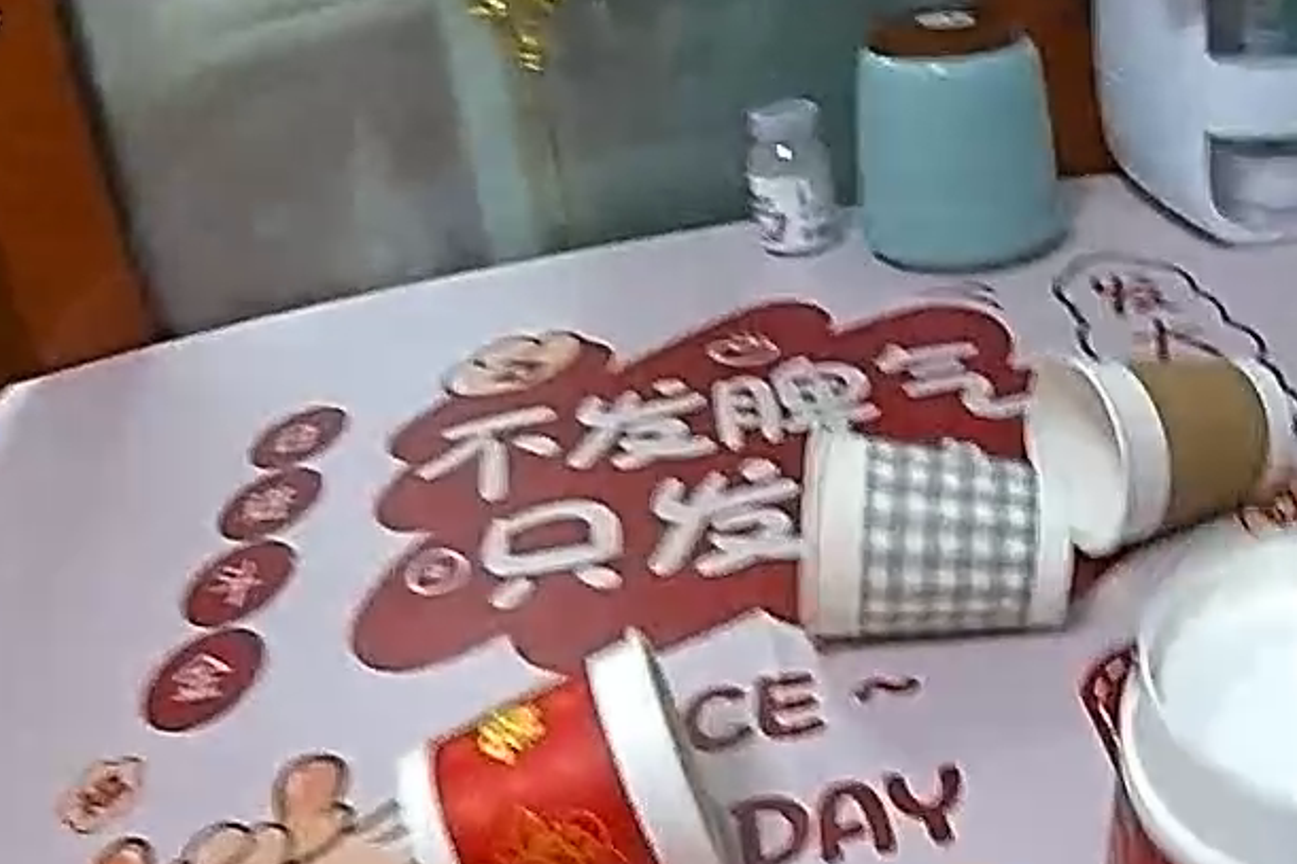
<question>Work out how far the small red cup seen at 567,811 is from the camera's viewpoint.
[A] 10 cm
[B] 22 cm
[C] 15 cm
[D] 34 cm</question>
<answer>[D]</answer>
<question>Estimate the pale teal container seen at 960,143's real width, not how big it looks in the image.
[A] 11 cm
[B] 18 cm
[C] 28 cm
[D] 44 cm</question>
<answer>[A]</answer>
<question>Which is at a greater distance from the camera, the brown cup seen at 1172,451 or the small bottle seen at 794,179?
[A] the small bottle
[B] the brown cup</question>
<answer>[A]</answer>
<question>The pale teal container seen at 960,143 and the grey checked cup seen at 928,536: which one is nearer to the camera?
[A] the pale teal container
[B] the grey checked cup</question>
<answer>[B]</answer>
